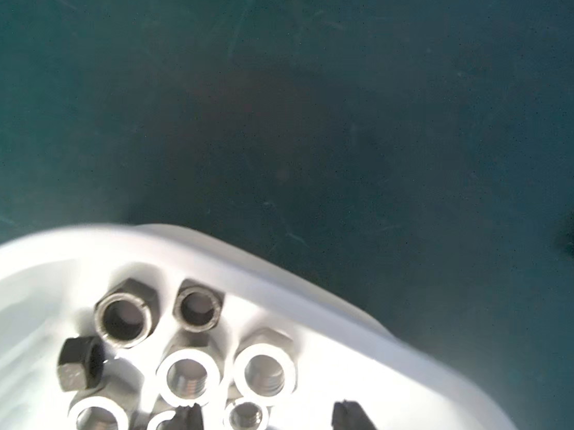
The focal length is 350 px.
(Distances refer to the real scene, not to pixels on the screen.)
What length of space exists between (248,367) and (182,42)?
0.118 metres

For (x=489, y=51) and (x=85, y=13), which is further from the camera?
(x=489, y=51)

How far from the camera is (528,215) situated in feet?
0.503

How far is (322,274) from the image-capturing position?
0.467 ft

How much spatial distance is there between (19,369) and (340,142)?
14.7 cm

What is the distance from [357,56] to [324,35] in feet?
0.046

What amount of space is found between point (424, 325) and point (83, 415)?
143 millimetres

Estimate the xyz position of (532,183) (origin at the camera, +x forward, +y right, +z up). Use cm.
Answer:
(15.2, 9.9, 1.1)

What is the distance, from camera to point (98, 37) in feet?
0.399

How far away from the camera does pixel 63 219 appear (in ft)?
0.410

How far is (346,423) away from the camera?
8.5 cm

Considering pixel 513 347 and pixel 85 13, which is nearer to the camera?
pixel 85 13

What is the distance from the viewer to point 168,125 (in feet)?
0.420

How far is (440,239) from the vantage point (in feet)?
0.487

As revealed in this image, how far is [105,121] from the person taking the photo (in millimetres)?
125

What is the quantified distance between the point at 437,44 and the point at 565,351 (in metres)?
0.137

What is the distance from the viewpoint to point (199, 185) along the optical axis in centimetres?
13.2

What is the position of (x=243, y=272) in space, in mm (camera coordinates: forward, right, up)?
(74, -10, -12)

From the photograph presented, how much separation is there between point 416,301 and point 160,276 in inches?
4.17

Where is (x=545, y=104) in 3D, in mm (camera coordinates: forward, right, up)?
(149, 101, 40)
